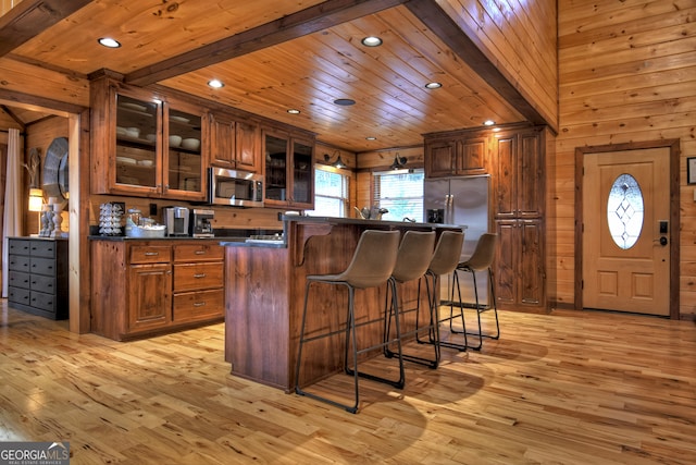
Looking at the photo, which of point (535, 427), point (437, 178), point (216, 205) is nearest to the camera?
point (535, 427)

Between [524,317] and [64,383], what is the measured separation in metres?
4.45

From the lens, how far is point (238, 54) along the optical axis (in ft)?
10.9

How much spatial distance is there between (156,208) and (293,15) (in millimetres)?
2672

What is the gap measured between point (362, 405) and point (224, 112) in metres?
3.70

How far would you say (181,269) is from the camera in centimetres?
412

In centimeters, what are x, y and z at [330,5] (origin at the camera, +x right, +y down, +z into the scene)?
(-11, -136, 264)

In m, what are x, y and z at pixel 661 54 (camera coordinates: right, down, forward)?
(3.63, -2.05, 5.07)

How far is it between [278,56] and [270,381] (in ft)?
8.00

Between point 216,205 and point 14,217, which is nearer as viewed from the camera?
point 216,205

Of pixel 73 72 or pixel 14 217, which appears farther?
pixel 14 217

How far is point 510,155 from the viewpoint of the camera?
555 centimetres

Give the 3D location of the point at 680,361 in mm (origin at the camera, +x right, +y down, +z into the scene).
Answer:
(2548, 984, 3361)

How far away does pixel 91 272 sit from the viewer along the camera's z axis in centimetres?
404

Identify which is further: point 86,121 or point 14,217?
point 14,217

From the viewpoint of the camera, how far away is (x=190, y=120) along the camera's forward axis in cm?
461

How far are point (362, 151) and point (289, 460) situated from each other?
20.8ft

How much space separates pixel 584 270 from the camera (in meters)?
5.51

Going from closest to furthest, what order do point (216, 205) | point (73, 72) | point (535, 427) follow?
point (535, 427), point (73, 72), point (216, 205)

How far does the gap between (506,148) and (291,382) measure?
4250 mm

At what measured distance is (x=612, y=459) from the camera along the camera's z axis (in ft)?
6.20

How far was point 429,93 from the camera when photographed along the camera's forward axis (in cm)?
439

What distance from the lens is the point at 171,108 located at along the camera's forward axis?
4391mm
